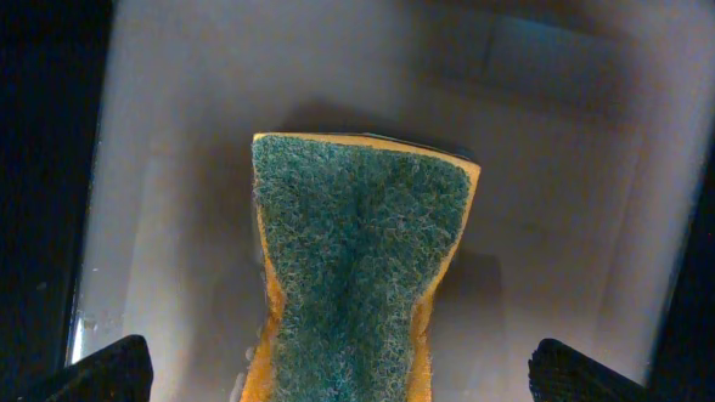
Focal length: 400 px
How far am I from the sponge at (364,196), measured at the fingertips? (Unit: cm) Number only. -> 4
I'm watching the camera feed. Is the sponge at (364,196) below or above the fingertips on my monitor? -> above
